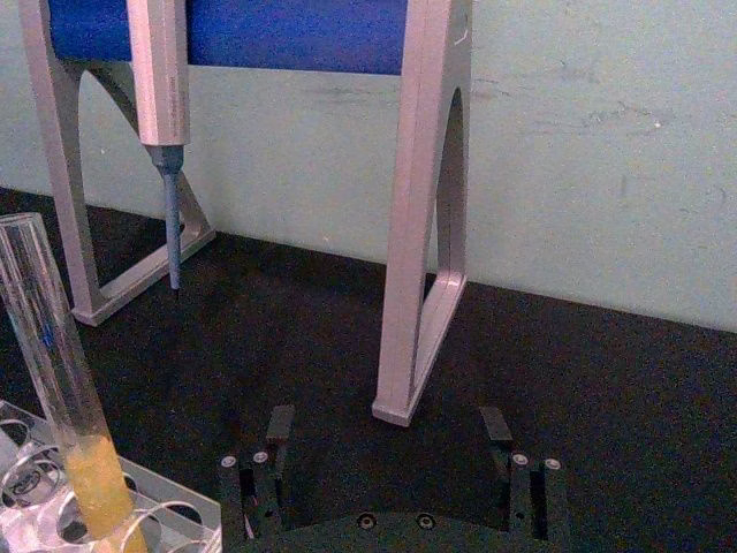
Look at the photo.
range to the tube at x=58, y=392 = 16 cm
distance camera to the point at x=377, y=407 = 30 cm
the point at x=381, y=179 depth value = 41 cm
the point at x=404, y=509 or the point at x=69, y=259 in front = the point at x=404, y=509
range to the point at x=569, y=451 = 27 cm
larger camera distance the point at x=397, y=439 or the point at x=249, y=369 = the point at x=249, y=369
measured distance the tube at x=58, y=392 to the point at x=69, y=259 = 25 cm
